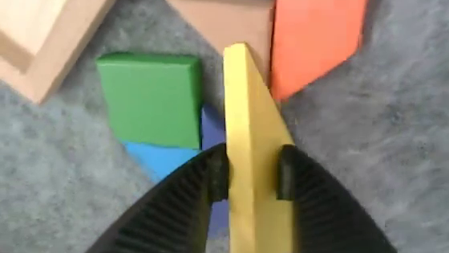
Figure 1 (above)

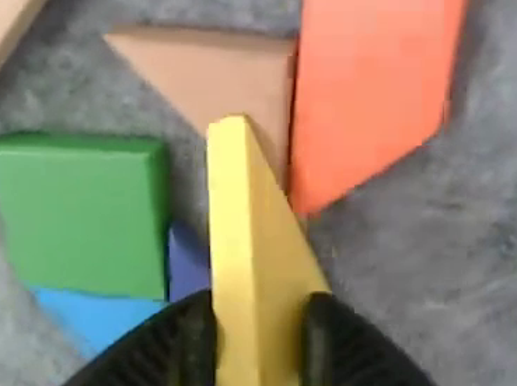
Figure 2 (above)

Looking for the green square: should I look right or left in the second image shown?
left
